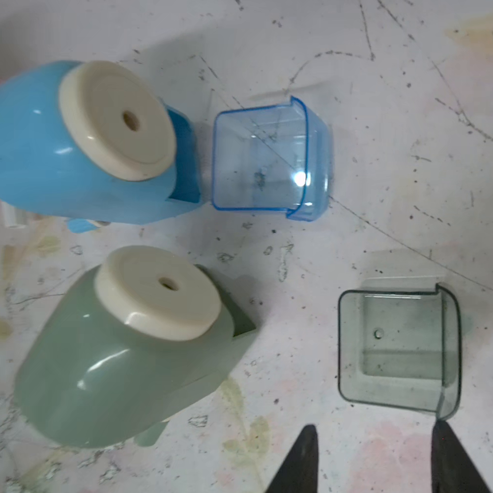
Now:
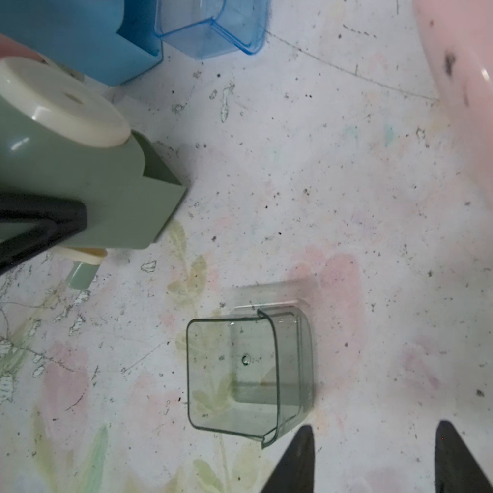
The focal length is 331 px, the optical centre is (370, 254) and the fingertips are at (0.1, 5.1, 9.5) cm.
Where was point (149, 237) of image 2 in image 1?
[202, 398]
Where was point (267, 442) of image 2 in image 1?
out of view
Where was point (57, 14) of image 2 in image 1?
[105, 198]
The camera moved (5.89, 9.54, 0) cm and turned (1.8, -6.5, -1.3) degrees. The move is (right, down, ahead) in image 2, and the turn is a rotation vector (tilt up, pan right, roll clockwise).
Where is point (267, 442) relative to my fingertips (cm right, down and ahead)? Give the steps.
Match in image 1: out of view, so can't triangulate
Depth by eye ≈ 16.7 cm
Right of the camera ≈ -5.2 cm
Down from the camera ≈ 8.9 cm
From the fingertips = (right, down, depth) - fingertips = (-5.2, 8.9, 16.7) - (0.1, 5.1, 9.5) = (-5.3, 3.8, 7.2) cm
Between the fingers? no
